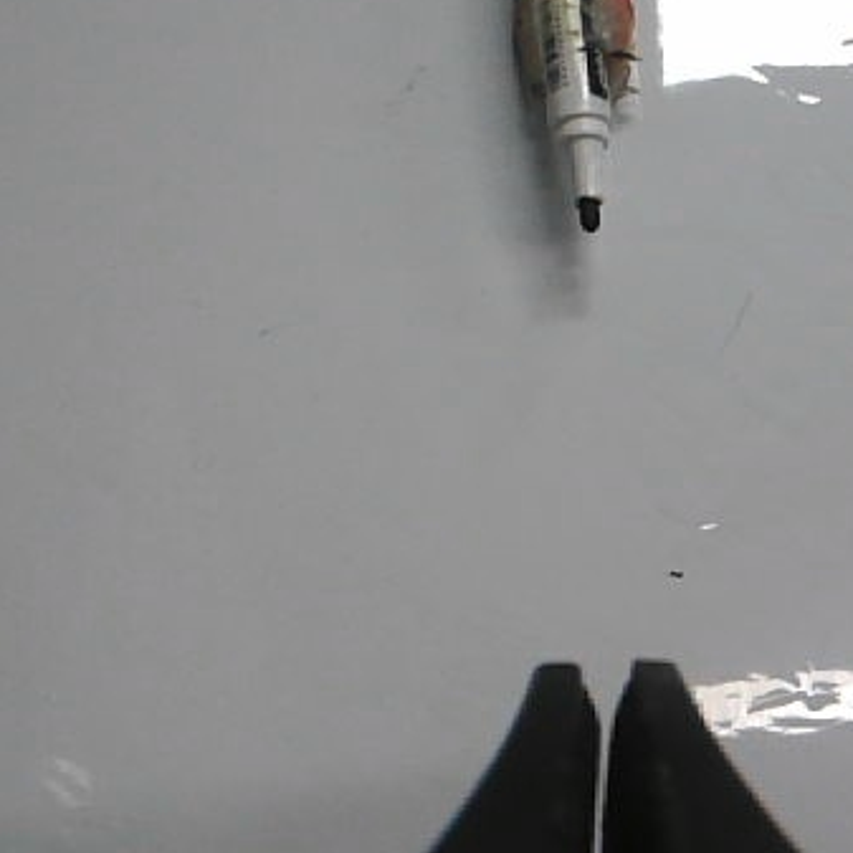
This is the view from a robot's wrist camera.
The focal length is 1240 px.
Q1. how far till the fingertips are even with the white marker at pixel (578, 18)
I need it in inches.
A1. About 8.0 inches.

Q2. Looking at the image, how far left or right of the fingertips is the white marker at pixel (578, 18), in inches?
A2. 0.1 inches left.

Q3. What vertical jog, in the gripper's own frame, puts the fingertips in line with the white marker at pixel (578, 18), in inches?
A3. 2.1 inches up.

